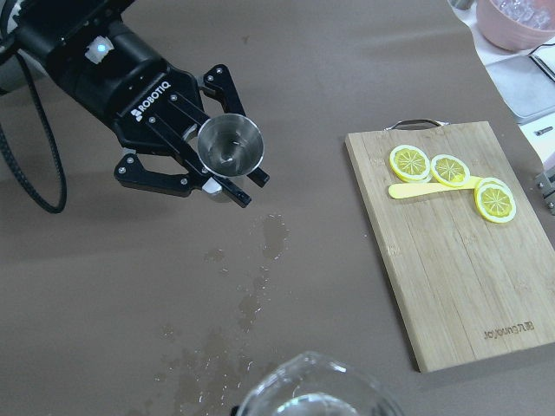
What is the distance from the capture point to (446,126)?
2.019 ft

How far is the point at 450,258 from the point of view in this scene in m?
0.514

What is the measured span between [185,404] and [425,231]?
35.5 cm

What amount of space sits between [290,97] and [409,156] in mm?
201

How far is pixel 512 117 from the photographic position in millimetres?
665

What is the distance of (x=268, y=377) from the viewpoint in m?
0.434

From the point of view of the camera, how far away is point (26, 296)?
0.438 meters

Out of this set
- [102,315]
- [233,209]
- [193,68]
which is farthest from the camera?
[193,68]

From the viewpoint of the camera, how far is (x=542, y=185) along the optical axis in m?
0.591

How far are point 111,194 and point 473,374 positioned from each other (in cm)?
49.1

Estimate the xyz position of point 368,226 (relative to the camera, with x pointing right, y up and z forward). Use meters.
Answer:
(0.121, -0.027, 0.538)

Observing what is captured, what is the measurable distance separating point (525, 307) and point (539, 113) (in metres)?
0.467

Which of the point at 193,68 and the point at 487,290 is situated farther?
the point at 193,68

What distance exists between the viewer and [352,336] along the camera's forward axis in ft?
1.541

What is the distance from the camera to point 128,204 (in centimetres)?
50.4

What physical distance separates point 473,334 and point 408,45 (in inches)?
19.71

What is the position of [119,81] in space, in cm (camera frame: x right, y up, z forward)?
(-12.1, 9.6, 30.5)

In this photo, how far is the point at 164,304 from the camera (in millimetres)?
456

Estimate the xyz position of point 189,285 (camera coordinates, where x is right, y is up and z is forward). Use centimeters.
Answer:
(-10.4, -9.2, 46.9)

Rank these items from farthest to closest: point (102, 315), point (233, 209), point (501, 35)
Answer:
point (501, 35)
point (233, 209)
point (102, 315)

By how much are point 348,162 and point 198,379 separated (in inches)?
13.63

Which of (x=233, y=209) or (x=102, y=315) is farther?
(x=233, y=209)

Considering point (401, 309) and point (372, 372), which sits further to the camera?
point (401, 309)
